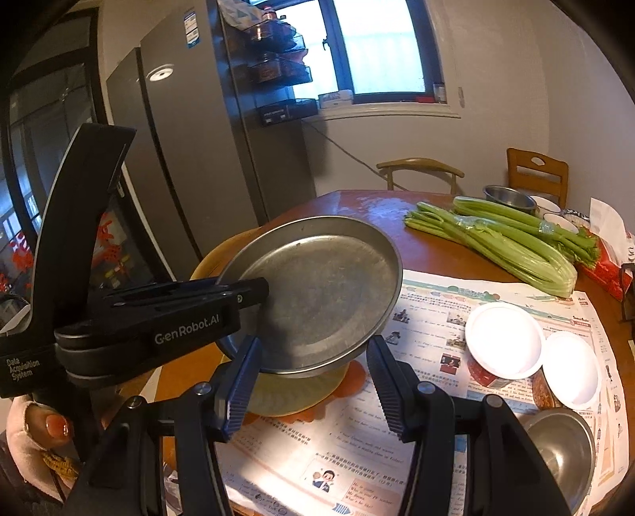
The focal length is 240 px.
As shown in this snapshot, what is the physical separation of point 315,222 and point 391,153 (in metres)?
1.280

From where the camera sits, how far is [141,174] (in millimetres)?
1033

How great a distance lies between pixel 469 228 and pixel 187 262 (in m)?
1.465

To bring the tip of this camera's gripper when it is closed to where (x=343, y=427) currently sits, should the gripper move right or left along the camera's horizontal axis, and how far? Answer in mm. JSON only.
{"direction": "right", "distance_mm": 28}

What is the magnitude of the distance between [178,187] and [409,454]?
1.281 m

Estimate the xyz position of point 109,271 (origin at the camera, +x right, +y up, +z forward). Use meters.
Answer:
(-1.365, 0.037, 1.189)

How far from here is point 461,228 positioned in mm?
409

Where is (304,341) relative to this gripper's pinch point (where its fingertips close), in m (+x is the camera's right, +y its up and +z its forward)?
(-0.008, -0.005, 0.022)

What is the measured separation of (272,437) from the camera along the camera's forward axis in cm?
21.7

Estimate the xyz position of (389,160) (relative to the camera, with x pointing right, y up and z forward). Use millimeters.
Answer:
(432, 678, 1246)

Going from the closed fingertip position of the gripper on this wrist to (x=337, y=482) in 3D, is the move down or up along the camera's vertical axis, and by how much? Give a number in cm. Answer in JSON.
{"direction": "down", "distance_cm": 15.7}

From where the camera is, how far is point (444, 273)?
37.7 cm

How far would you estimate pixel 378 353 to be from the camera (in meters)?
0.101

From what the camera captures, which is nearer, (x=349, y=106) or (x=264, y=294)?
(x=264, y=294)

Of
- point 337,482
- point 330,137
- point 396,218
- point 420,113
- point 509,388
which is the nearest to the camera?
point 337,482

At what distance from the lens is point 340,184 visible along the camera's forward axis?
1.446 meters

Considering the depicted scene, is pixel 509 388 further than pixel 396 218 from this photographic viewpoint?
No

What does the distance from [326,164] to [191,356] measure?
136.1 centimetres

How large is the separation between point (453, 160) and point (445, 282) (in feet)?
3.780

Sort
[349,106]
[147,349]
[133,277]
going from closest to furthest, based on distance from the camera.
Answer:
[147,349] < [349,106] < [133,277]

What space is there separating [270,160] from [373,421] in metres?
1.081

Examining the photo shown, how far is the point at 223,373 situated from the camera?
0.286 ft

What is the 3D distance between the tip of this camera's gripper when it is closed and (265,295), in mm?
65

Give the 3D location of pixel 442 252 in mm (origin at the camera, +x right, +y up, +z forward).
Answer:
(248, 49, 426)

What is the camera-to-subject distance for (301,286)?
184mm

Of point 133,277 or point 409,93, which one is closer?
point 409,93

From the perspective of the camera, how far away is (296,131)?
1188 millimetres
